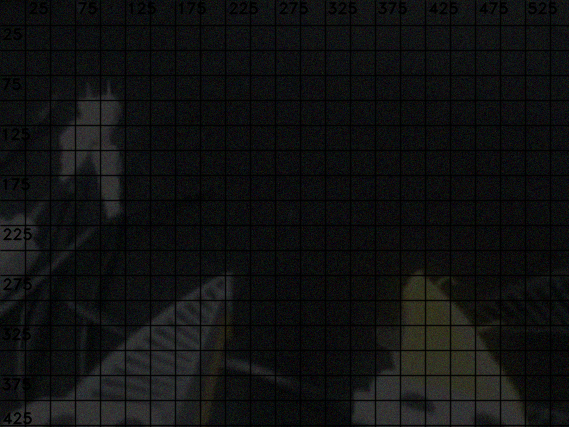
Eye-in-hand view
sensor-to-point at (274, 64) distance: 315 millimetres
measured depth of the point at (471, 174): 259 millimetres
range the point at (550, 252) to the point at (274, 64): 224 millimetres
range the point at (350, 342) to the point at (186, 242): 97 millimetres
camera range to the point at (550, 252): 227 millimetres
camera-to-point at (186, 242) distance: 216 millimetres
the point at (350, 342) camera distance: 190 millimetres
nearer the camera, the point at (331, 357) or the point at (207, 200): the point at (331, 357)
